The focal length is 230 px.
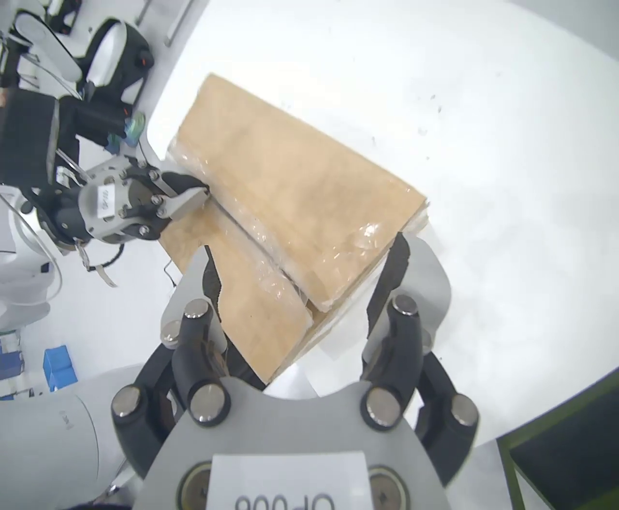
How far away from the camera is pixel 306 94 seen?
0.392 metres

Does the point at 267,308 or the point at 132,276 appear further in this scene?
the point at 132,276

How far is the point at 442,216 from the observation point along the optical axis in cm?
29.3

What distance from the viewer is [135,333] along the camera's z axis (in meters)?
1.762

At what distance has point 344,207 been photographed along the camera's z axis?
0.619 ft

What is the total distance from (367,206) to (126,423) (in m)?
0.176

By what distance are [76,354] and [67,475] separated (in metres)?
2.683

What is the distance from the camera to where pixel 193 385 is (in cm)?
6.3

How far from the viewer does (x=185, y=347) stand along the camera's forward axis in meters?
0.074

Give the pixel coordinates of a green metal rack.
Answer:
(555, 459)

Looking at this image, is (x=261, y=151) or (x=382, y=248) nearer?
(x=382, y=248)

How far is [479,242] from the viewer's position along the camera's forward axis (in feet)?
0.894

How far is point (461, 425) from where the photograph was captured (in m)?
0.064

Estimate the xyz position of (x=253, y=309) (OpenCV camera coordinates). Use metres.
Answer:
(-0.049, 0.065, 0.249)

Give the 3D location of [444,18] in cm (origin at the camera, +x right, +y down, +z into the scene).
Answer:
(19.7, -31.1, 27.6)

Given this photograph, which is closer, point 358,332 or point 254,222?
point 254,222

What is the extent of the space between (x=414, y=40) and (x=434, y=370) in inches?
16.42

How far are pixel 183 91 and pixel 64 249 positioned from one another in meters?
0.526
